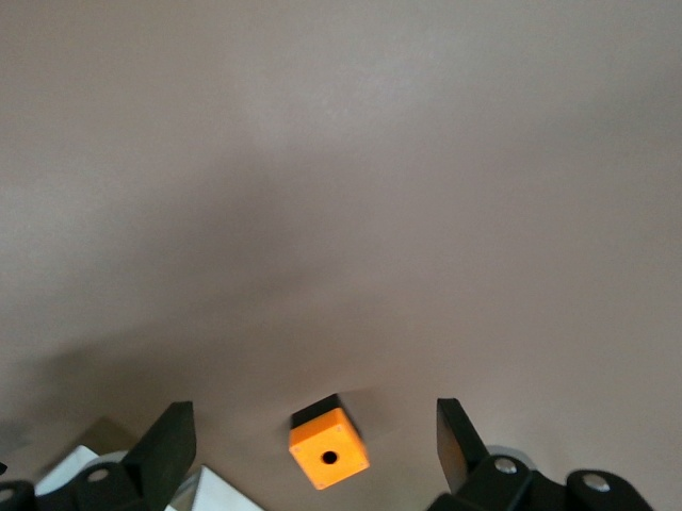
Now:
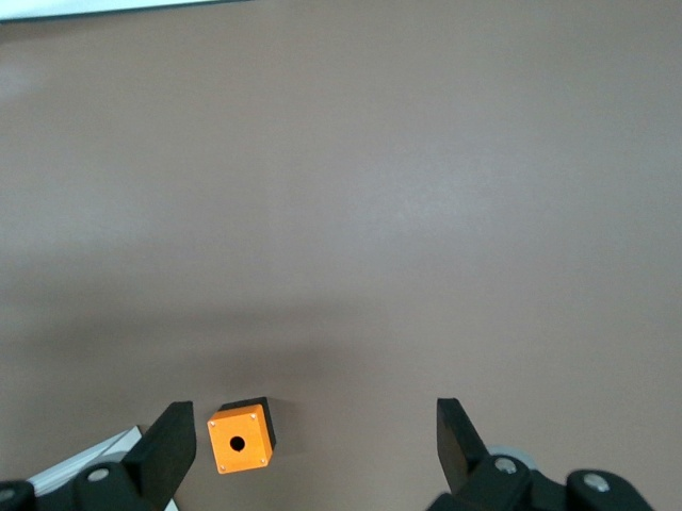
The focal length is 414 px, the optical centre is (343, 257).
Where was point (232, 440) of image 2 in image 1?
[323, 456]
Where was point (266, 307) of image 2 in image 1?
[309, 301]
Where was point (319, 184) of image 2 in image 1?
[332, 133]
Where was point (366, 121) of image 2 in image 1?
[372, 27]
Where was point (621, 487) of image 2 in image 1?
on the gripper
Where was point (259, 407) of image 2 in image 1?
[338, 411]
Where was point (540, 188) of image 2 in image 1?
[612, 63]
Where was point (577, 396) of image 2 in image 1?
[667, 292]
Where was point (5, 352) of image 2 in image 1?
[14, 441]
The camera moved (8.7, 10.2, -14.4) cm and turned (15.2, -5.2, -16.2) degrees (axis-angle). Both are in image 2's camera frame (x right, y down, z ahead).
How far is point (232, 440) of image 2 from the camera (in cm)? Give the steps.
Match in image 1: (323, 456)
Lens distortion: small
Corrected for the turn = (323, 456) rotated by (-15.2, 5.2, 16.2) degrees = (278, 600)
Shift in y = 600 - 440 = 160 px
Pixels from centre = 600 - 257 = 343 px
Depth = (focal length · move down - pixels from centre · move ahead) / shift = (414 · 10.2 - 343 · (-14.4)) / 160 = (4222.8 - (-4939.2)) / 160 = 9162 / 160 = 57.3 cm
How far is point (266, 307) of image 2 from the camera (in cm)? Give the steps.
Match in image 1: (309, 301)
Lens distortion: small
Corrected for the turn = (309, 301) rotated by (-15.2, 5.2, 16.2) degrees = (318, 409)
Shift in y = 409 - 307 = 102 px
Pixels from centre = 409 - 257 = 152 px
Depth = (focal length · move down - pixels from centre · move ahead) / shift = (414 · 10.2 - 152 · (-14.4)) / 102 = (4222.8 - (-2188.8)) / 102 = 6411.6 / 102 = 62.9 cm
